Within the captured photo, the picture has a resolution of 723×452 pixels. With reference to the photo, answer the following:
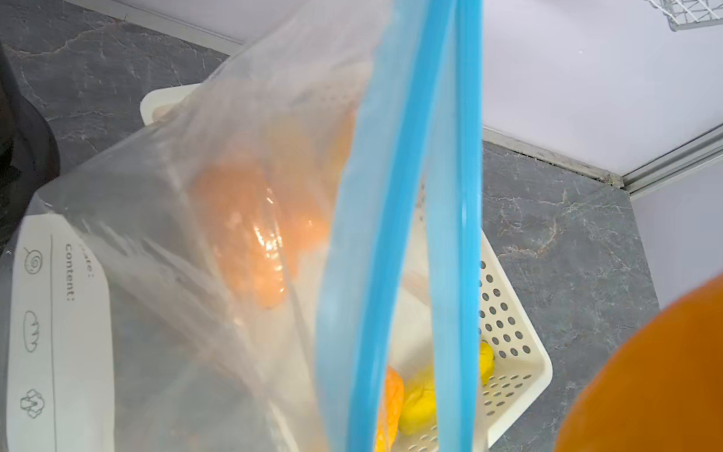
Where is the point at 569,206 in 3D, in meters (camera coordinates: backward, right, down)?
(-0.639, 0.328, -0.026)

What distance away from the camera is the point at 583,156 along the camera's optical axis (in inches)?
28.20

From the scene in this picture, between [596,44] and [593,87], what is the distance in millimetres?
76

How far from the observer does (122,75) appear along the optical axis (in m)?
0.378

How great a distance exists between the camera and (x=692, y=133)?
67.6cm

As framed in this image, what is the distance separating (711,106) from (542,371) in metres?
0.521

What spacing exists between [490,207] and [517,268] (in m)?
0.086

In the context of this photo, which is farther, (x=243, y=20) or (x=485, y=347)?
(x=243, y=20)

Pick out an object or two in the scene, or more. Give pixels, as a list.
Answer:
- clear zip-top bag [148, 349]

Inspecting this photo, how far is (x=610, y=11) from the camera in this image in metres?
0.471

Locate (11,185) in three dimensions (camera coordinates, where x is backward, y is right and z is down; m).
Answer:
(-0.214, -0.195, -0.020)

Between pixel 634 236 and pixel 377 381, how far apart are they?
2.582ft

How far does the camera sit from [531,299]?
51.8cm

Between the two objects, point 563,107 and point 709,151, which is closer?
point 563,107

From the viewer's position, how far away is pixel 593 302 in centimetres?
57.9

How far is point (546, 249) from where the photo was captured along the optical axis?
22.48 inches

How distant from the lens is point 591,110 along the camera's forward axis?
24.15 inches
